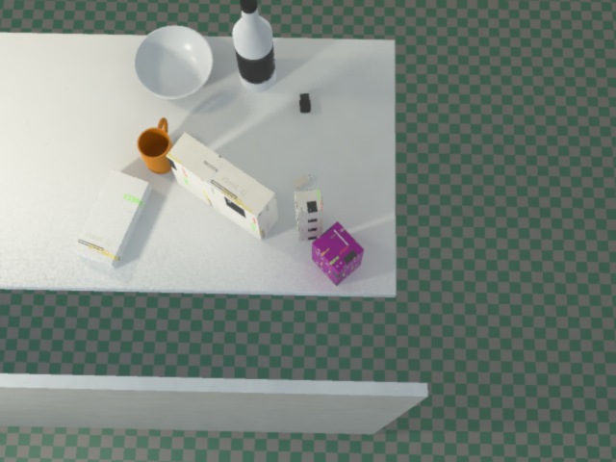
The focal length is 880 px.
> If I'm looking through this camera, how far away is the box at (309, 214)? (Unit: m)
1.6 metres, roughly.
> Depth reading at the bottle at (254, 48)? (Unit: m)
It's 1.7 metres away.
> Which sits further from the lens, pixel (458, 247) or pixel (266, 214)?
Pixel (458, 247), by depth.
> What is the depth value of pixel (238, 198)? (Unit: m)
1.6 metres.
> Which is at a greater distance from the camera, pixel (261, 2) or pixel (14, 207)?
That would be pixel (261, 2).
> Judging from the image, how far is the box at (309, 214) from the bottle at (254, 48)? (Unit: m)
~0.3 metres
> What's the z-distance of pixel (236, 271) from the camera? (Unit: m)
1.7 metres.
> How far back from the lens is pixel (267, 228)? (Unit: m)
About 1.7 metres.
